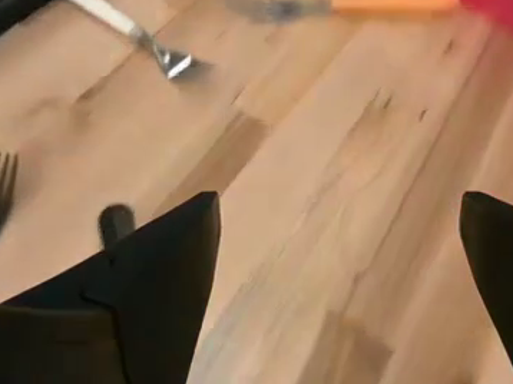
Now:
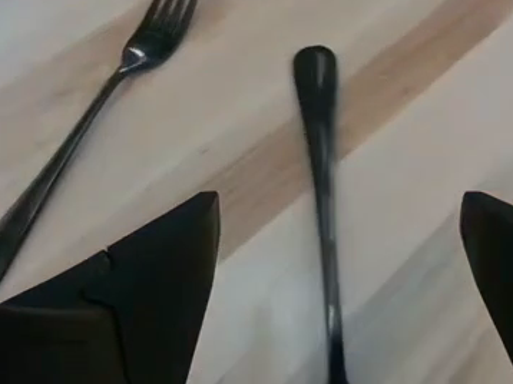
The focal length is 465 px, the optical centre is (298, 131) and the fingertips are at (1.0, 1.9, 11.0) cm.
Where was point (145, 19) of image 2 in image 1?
out of view
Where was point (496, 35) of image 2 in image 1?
[250, 164]
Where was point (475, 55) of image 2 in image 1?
[236, 183]
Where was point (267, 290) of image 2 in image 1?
out of view
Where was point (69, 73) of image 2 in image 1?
out of view
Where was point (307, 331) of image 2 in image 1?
out of view
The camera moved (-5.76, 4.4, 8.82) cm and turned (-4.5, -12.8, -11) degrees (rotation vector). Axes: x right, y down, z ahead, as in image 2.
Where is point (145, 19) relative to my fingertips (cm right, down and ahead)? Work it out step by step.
Same point in image 1: out of view, so can't triangulate
Depth ≈ 22.4 cm
Right of the camera = (x − centre x) × depth / focal length = (145 − 298) × 22.4 / 465 = -7.4 cm
Down from the camera = (y − centre y) × depth / focal length = (19 − 131) × 22.4 / 465 = -5.4 cm
From the fingertips = (right, down, depth) − fingertips = (-7.4, -5.4, 22.4) − (1.0, 1.9, 11.0) = (-8.4, -7.3, 11.4) cm
Would closing now pinch that exact spot? no
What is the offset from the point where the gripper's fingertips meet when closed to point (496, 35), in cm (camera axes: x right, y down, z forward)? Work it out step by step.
Same point in image 1: (250, 164)
Lens distortion: small
Corrected for the turn = (250, 164) rotated by (4.5, 12.8, 11) degrees = (352, 128)
Parallax in x = 352 − 496 = -144 px
Pixels from centre = 352 − 298 = 54 px
Depth = (focal length × move right − pixels from centre × move ahead) / parallax = (465 × (-5.76) − 54 × 8.82) / (-144) = (-2678.4 − 476.28) / (-144) = -3154.68 / (-144) = 21.9 cm
Right of the camera = (x − centre x) × depth / focal length = (496 − 298) × 21.9 / 465 = 9.3 cm
Down from the camera = (y − centre y) × depth / focal length = (35 − 131) × 21.9 / 465 = -4.5 cm
From the fingertips = (right, down, depth) − fingertips = (9.3, -4.5, 21.9) − (1.0, 1.9, 11.0) = (8.3, -6.4, 10.9) cm
Would closing now pinch that exact spot? no
